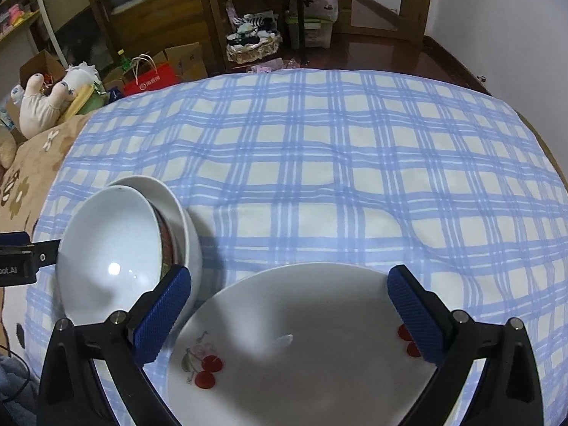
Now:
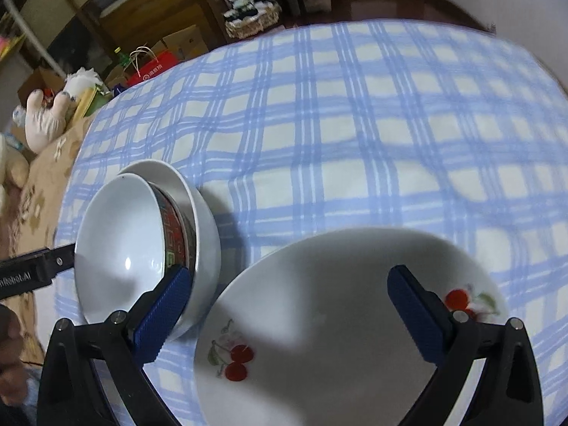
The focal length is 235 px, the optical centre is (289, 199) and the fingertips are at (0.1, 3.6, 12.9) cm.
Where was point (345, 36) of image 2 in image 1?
[337, 84]
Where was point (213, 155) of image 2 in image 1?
[202, 181]
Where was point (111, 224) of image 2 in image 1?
[100, 230]
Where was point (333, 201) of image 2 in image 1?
[306, 238]
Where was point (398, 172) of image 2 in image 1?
[366, 218]
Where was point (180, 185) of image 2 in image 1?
[173, 204]
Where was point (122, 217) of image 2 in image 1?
[112, 225]
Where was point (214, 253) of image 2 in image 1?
[196, 270]
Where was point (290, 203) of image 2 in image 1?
[267, 235]
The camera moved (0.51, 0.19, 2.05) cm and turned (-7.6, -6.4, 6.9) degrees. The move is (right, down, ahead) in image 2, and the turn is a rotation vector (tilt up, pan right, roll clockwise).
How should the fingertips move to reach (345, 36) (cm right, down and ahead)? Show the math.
Same point in image 1: (337, 84)
Lens distortion: too large to triangulate
Depth ~ 23.3 cm
Right of the camera ~ 6.9 cm
Down from the camera ~ -20.1 cm
From the fingertips = (right, down, depth) - fingertips = (6.9, -20.1, 23.3) - (0.1, 3.6, 12.9) = (6.8, -23.7, 10.4) cm
Between the fingers? no
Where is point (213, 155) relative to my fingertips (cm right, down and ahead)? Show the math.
Same point in image 1: (202, 181)
Lens distortion: small
With the camera's turn undone = (202, 181) rotated by (7.6, 6.4, -6.9) degrees = (226, 159)
Disparity in x = 226 - 213 = 13 px
Pixels from centre = 226 - 289 = -63 px
Depth = (focal length * move right - pixels from centre * move ahead) / disparity = (235 * 0.51 - (-63) * 2.05) / 13 = (119.85 - (-129.15)) / 13 = 249 / 13 = 19.2 cm
Right of the camera ~ -6.5 cm
Down from the camera ~ -3.7 cm
From the fingertips = (right, down, depth) - fingertips = (-6.5, -3.7, 19.2) - (0.1, 3.6, 12.9) = (-6.6, -7.3, 6.3) cm
Between the fingers? no
